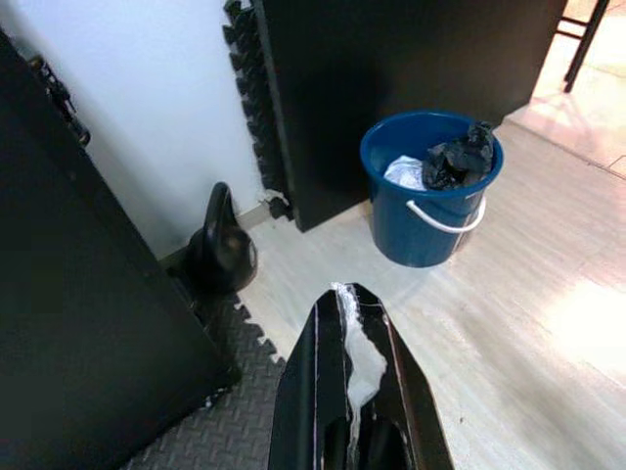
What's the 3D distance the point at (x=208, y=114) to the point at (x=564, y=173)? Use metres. Roughly 0.988 metres in a straight line.
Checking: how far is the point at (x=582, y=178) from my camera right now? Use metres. Somewhere near 1.115 metres.
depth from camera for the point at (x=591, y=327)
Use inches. Somewhere near 33.0 inches.
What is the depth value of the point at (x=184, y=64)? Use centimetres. Its depth is about 72.5 centimetres.
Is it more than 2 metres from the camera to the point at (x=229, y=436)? no
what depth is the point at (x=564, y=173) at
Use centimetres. 113.3 centimetres or so.
